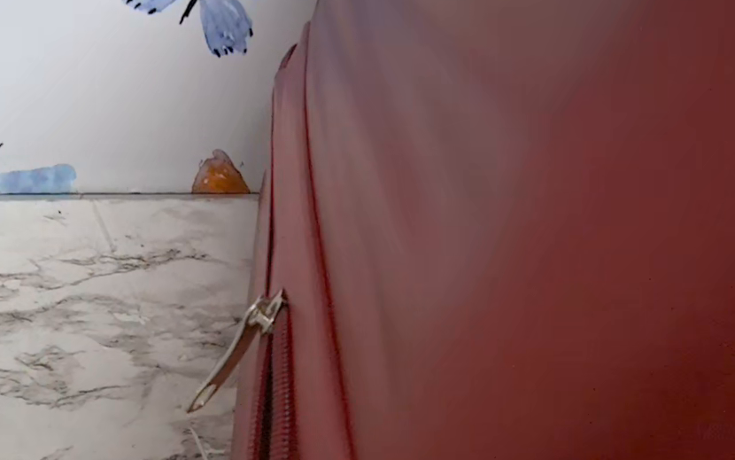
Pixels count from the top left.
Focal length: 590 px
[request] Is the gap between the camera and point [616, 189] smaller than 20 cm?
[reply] yes
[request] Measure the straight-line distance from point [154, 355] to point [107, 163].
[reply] ~201 mm
